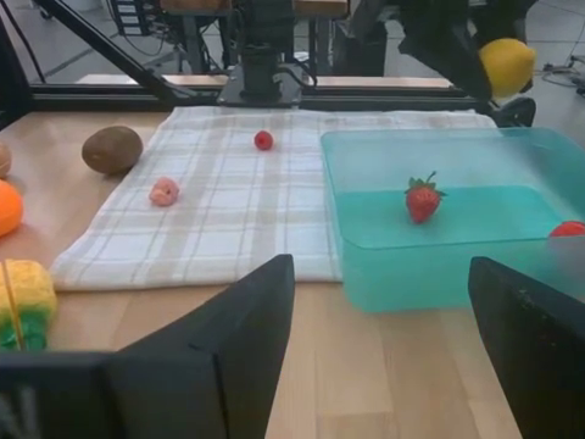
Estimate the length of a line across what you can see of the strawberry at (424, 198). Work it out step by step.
Real size ~ 4.1 cm
Opposite edges: (420, 178), (430, 219)
Size in pixels = sqrt((430 - 420)**2 + (219 - 178)**2) = 42 px
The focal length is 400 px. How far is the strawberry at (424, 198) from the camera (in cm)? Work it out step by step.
Distance = focal length * real size / size in pixels = 400 * 4.1 / 42 = 39.0 cm
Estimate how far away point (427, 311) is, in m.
0.305
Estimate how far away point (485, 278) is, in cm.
9.5
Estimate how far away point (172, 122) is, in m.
0.558
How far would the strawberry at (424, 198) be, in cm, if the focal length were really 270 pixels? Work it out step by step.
Distance = focal length * real size / size in pixels = 270 * 4.1 / 42 = 26.4 cm
